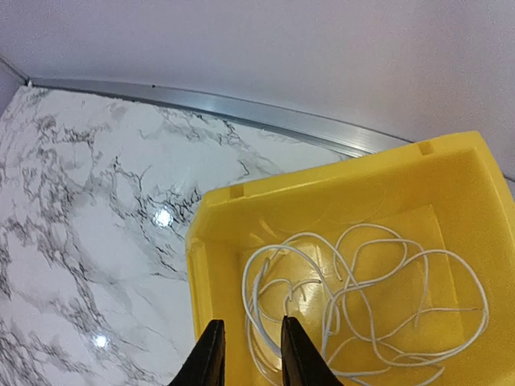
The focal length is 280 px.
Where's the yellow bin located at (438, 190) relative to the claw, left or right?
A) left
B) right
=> B
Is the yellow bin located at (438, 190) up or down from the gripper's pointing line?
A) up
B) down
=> A
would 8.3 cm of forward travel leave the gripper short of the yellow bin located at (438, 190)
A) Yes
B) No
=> B
